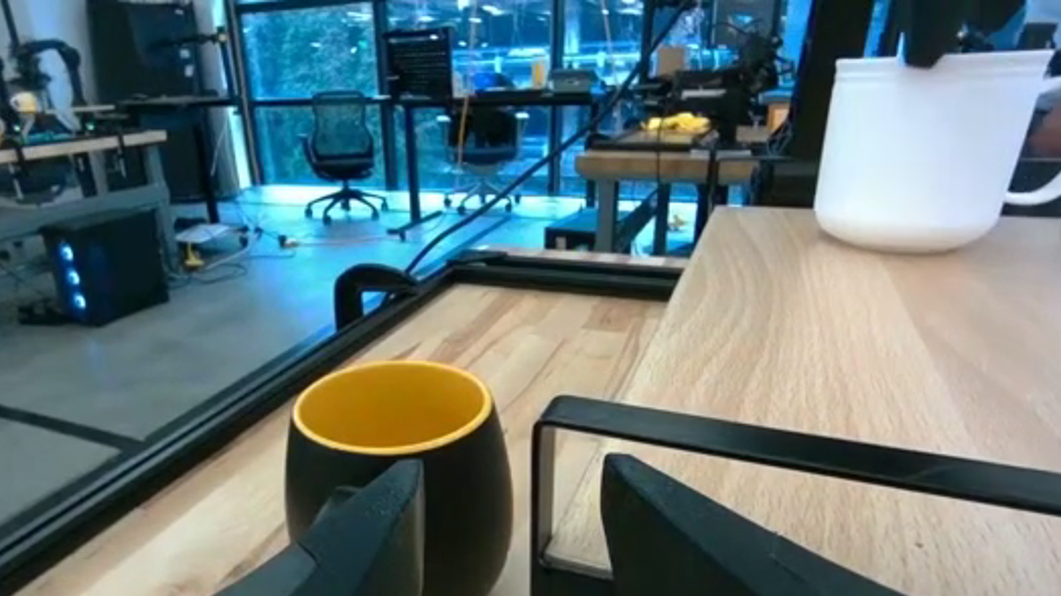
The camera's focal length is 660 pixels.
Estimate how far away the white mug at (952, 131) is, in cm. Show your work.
Physical size ≈ 9.1 cm
Edges: (949, 54), (957, 245)
Apparent size = √((957 − 949)² + (245 − 54)²) = 191 px
Distance = focal length × physical size / apparent size = 660 × 9.1 / 191 = 31.4 cm
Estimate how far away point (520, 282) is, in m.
0.807
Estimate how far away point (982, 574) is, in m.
0.127
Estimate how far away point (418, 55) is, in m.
4.061
